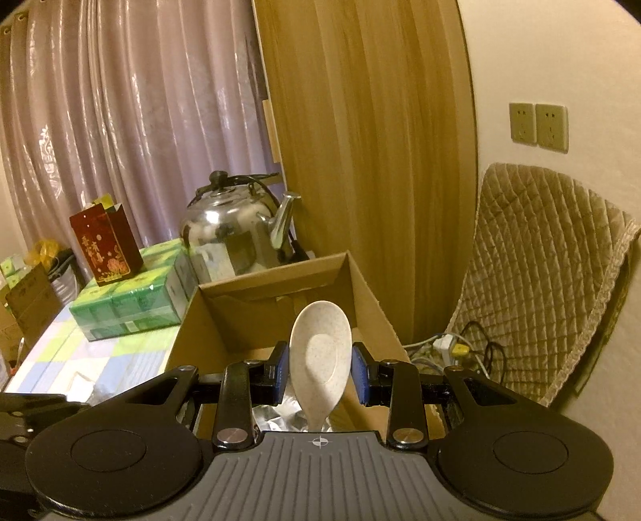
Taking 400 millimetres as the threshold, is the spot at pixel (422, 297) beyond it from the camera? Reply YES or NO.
YES
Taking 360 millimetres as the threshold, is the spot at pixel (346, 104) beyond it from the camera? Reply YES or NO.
YES
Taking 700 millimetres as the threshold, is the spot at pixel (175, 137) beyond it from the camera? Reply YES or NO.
YES
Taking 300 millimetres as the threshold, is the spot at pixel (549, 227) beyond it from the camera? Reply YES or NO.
YES
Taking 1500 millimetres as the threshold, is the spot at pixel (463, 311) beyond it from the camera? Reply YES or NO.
NO
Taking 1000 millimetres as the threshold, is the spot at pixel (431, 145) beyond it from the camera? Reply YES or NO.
NO
